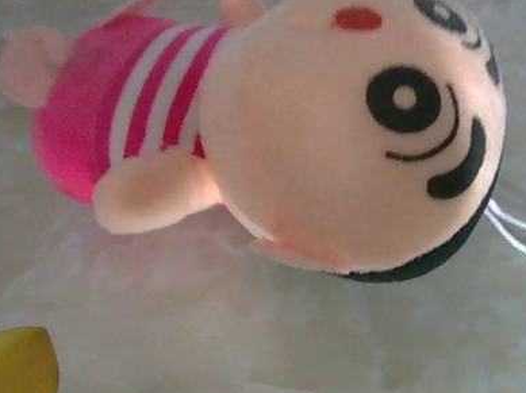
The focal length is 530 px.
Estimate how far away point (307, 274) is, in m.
0.20
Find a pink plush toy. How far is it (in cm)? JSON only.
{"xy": [336, 115], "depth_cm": 14.9}
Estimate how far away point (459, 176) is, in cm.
14.9
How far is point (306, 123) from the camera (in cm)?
15.1
